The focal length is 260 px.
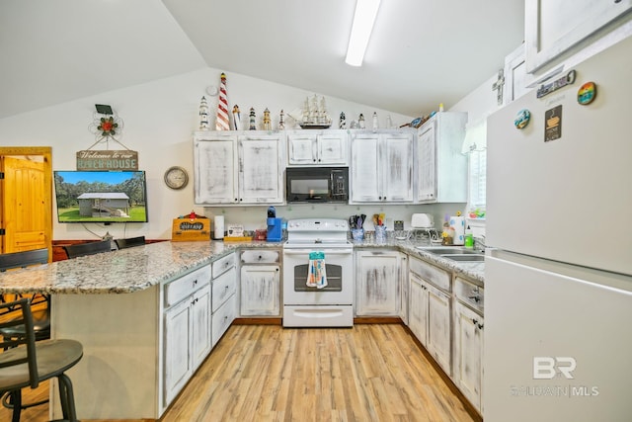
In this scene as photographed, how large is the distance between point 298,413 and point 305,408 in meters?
0.06

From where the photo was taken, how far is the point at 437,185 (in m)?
2.75

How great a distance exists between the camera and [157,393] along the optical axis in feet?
5.10

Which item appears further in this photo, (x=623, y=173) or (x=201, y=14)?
(x=201, y=14)

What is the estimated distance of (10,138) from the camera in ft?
11.6

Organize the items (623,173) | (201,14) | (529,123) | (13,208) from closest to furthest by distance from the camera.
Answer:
(623,173) < (529,123) < (201,14) < (13,208)

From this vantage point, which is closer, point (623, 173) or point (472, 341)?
point (623, 173)

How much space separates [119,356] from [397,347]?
218 centimetres

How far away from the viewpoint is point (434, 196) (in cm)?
281

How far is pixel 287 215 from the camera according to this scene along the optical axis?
11.8 ft

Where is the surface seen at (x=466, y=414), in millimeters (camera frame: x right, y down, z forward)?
(957, 1292, 1675)

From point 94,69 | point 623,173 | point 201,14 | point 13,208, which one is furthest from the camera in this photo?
point 13,208

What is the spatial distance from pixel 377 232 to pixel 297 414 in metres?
2.31

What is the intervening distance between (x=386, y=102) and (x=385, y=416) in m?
3.19

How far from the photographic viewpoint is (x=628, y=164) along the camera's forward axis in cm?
65

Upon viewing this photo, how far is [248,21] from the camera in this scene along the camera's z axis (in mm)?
2465

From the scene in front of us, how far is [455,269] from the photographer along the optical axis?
1.72 m

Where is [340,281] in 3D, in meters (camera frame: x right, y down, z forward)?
(0.27, 0.77, 2.91)

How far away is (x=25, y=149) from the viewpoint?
3535 mm

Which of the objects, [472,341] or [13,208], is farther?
[13,208]

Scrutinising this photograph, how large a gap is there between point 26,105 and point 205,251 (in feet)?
11.0

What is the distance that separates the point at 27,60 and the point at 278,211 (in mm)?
3084

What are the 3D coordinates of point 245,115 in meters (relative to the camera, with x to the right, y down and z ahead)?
(-0.97, -1.31, 3.62)
